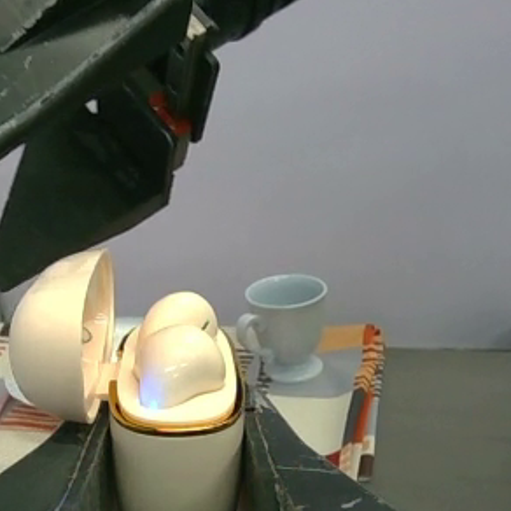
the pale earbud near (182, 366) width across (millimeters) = 14
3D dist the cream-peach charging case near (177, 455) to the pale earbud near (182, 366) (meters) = 0.014
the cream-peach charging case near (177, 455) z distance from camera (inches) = 4.2
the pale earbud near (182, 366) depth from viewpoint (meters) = 0.110
